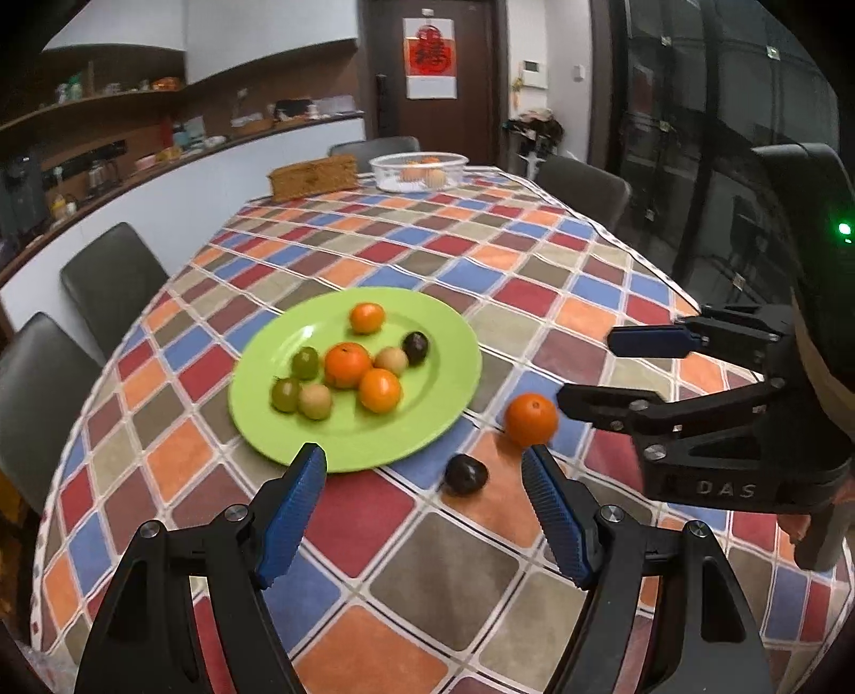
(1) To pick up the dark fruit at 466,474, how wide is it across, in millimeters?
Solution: The dark fruit at 466,474 measures 27 mm across.
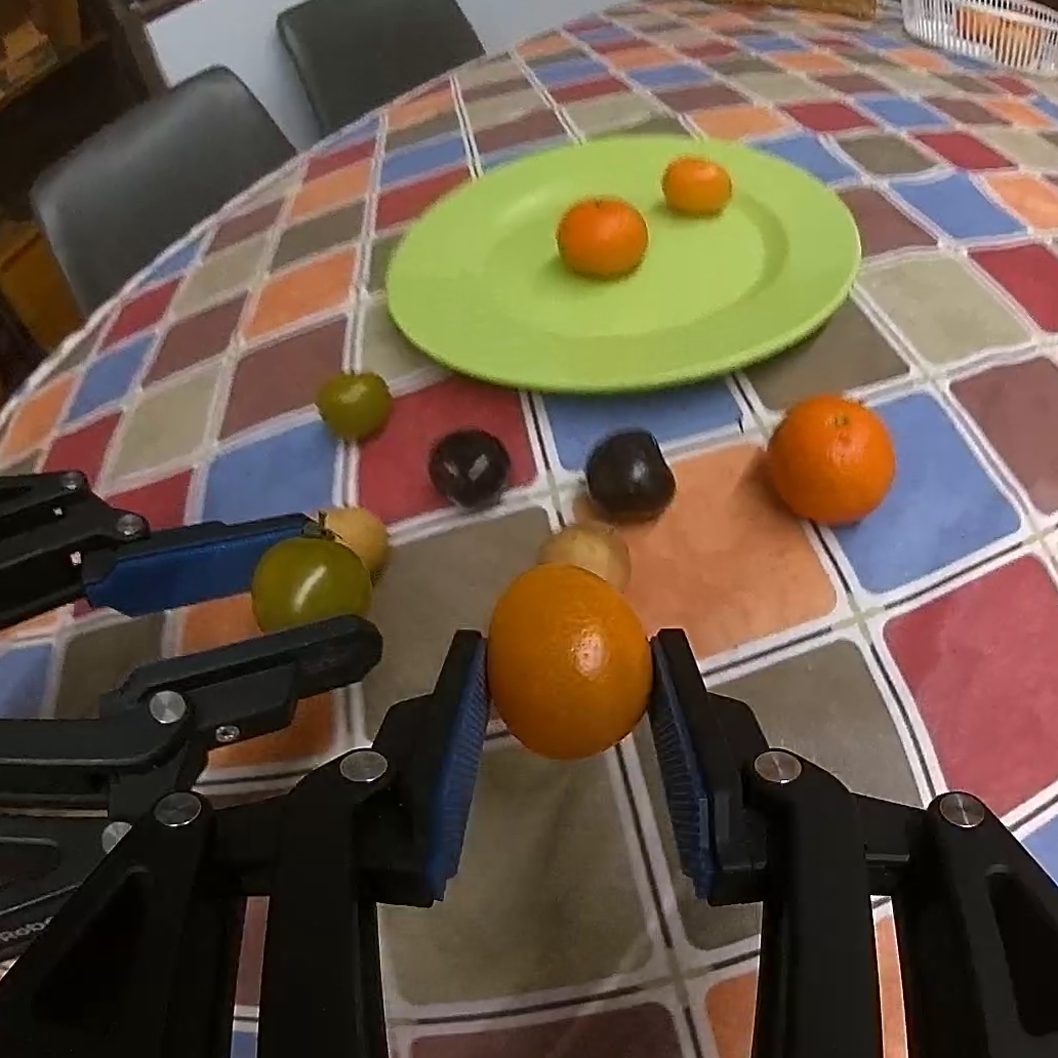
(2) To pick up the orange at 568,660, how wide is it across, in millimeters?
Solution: The orange at 568,660 measures 29 mm across.
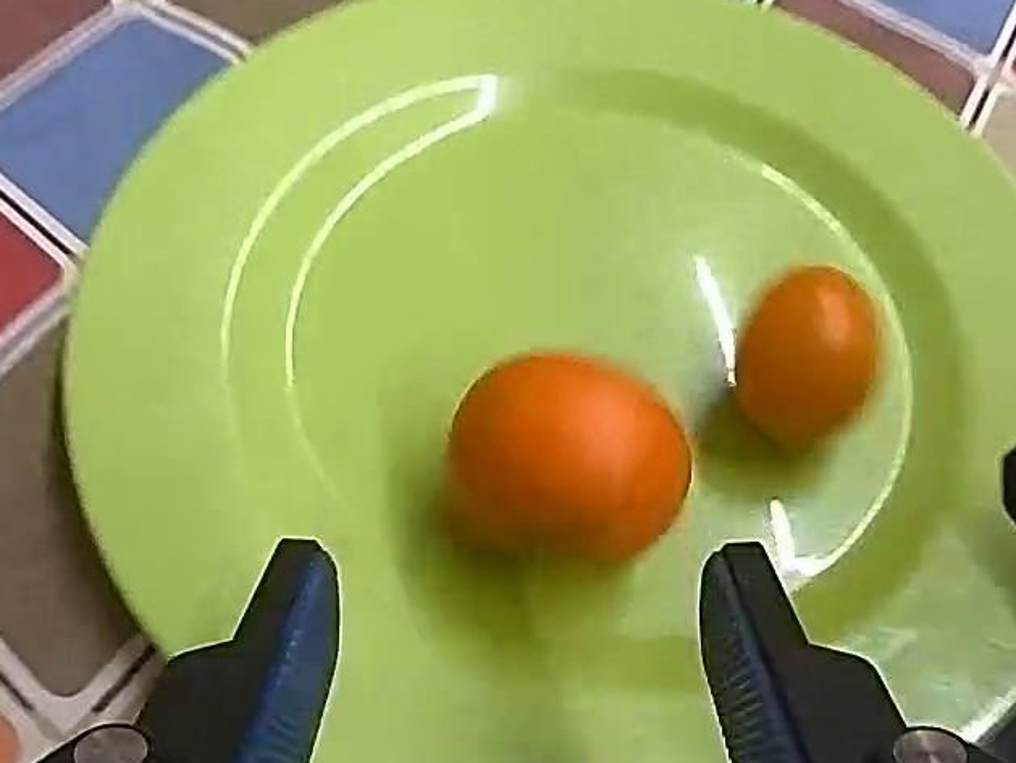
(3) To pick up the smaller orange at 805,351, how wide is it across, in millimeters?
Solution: The smaller orange at 805,351 measures 29 mm across.
